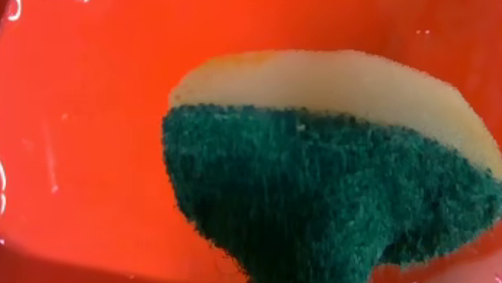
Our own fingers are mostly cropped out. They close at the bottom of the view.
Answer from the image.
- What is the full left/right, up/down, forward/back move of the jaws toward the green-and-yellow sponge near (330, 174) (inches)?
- right 0.2 inches, then up 1.3 inches, then back 0.5 inches
